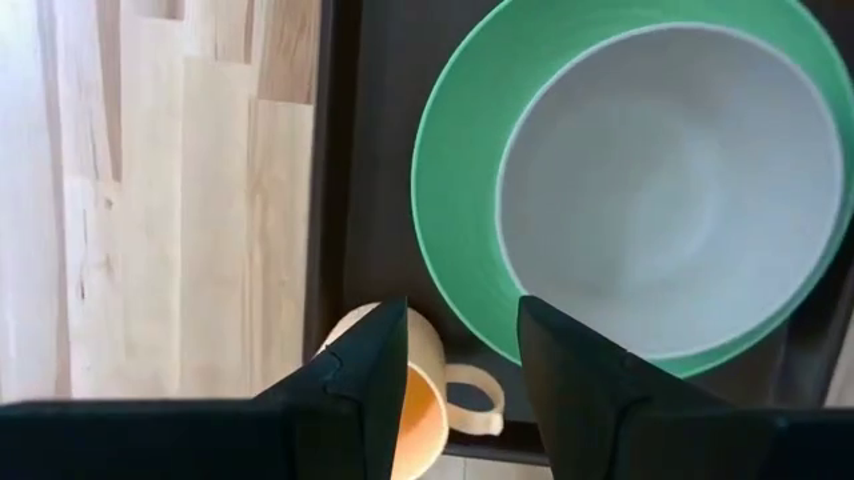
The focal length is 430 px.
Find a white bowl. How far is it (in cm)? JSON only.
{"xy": [671, 175], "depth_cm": 27.2}
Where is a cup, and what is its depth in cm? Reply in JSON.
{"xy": [431, 415], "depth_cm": 24.1}
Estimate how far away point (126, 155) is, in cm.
30.0
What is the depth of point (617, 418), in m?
0.061
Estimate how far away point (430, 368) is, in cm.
23.2
